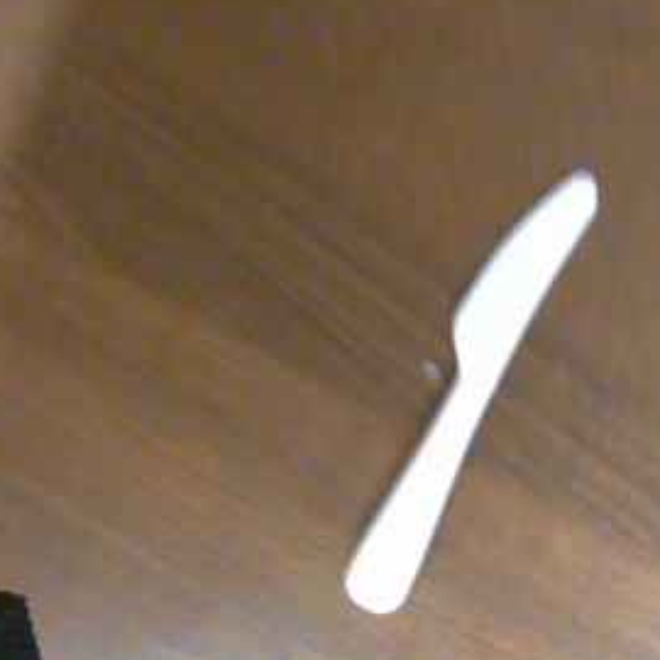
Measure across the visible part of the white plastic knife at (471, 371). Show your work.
Physical size ≈ 17.5 cm
Edge pixels: (357, 605), (566, 180)
Size in pixels = √((566 − 357)² + (605 − 180)²) = 474 px
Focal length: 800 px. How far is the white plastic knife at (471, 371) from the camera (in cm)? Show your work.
Depth = focal length × physical size / size in pixels = 800 × 17.5 / 474 = 29.5 cm
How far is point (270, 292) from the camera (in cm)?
30.4
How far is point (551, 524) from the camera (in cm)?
28.5
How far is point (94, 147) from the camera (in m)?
0.317
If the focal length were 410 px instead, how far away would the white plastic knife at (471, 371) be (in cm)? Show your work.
Depth = focal length × physical size / size in pixels = 410 × 17.5 / 474 = 15.1 cm
